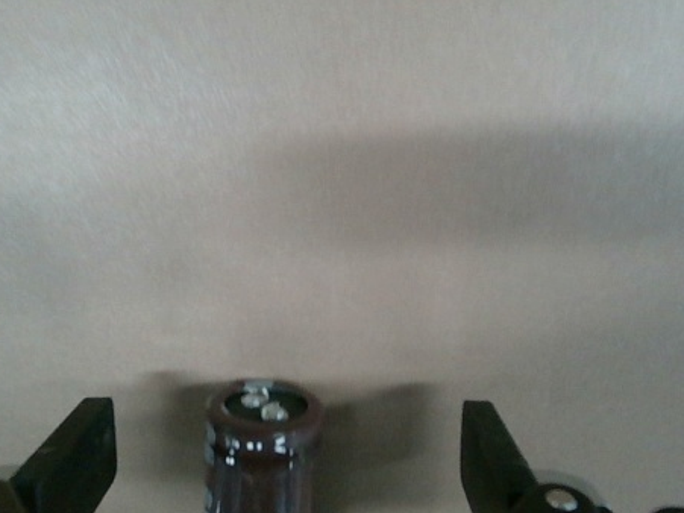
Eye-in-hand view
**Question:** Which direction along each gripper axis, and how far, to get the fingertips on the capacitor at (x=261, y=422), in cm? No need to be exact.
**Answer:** left by 1 cm, up by 1 cm, back by 2 cm

